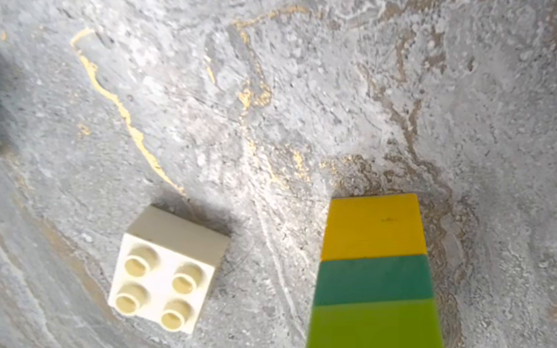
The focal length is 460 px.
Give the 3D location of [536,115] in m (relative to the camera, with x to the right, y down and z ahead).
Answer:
(0.086, -0.019, 0.139)

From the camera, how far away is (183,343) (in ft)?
0.675

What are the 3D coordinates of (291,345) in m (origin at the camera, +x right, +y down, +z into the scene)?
(0.007, 0.070, 0.197)

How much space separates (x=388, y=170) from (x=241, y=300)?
0.080 m

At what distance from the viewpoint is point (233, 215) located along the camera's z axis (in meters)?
0.176

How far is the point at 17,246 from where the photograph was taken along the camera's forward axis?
7.83 inches

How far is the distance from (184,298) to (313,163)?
0.064 m

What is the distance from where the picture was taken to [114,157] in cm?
17.6

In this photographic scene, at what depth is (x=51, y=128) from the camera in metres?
0.176

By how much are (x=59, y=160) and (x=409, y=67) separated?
4.93 inches

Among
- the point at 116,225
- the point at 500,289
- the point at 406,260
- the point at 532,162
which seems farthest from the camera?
the point at 116,225

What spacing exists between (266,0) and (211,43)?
0.072ft

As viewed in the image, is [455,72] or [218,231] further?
[218,231]

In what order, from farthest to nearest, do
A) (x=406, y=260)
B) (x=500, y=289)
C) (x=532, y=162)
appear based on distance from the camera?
(x=500, y=289), (x=532, y=162), (x=406, y=260)

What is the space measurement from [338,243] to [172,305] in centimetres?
6.9

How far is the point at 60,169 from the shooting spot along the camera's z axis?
18.2cm

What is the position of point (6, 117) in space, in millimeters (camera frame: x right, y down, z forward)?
(-88, -17, 178)

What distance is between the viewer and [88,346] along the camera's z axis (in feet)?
0.705

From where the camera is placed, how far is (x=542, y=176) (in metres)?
0.146

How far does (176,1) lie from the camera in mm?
151

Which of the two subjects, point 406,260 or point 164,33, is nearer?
point 406,260

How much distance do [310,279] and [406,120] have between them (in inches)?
2.82

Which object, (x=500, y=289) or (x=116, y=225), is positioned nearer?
(x=500, y=289)
